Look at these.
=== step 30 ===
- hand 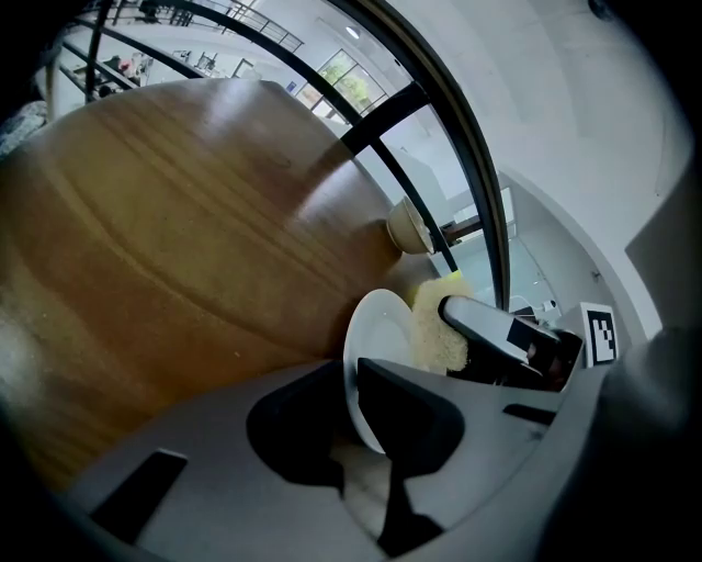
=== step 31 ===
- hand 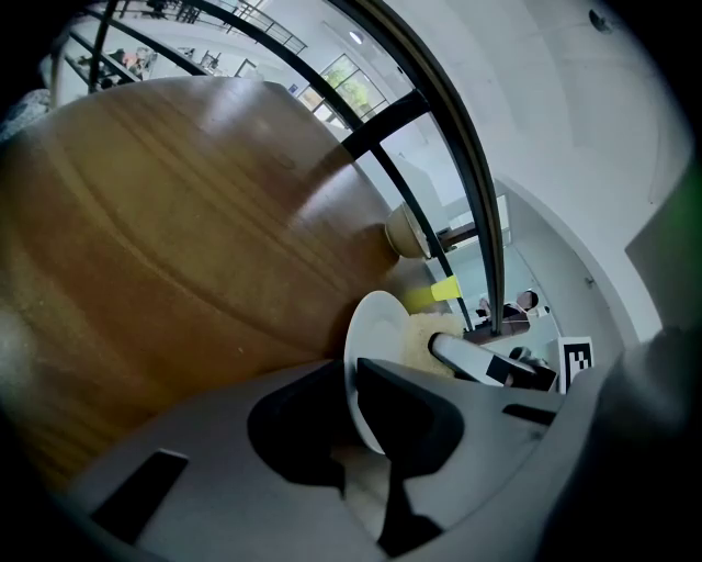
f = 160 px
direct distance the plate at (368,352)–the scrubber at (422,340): 6.8 cm
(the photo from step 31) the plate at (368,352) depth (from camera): 13.6 cm
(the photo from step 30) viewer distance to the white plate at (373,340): 14.2 cm
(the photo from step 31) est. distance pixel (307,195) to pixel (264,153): 5.6 cm
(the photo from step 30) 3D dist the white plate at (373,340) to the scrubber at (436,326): 5.8 cm
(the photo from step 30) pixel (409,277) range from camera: 28.7 cm
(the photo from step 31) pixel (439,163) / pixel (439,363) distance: 456.5 cm
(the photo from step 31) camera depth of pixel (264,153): 11.7 cm
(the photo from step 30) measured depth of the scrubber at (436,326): 13.7 cm
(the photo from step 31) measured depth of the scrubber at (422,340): 16.4 cm
